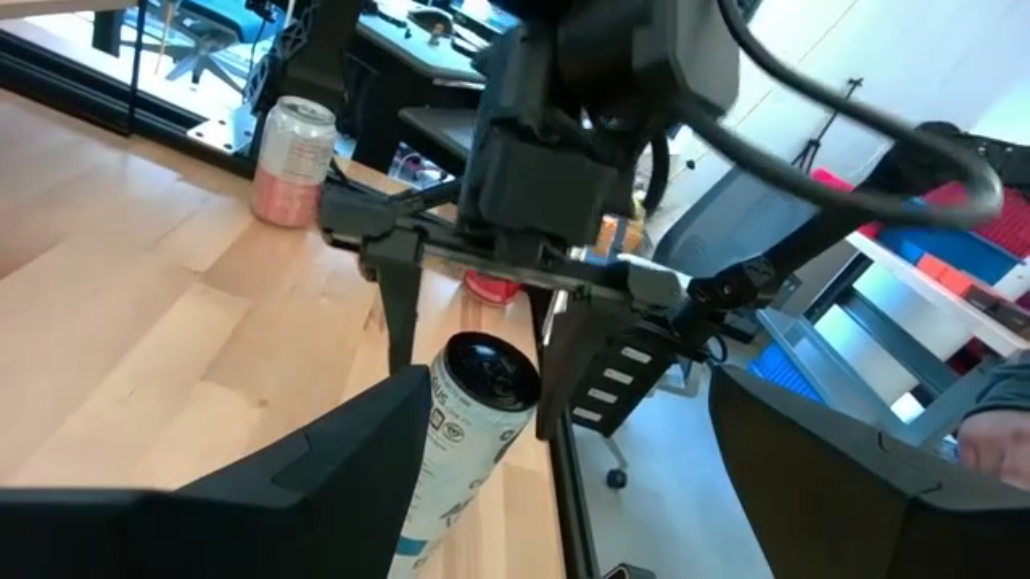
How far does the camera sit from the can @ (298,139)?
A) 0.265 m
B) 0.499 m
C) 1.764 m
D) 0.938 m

B

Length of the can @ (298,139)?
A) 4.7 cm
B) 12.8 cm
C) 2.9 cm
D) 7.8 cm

B

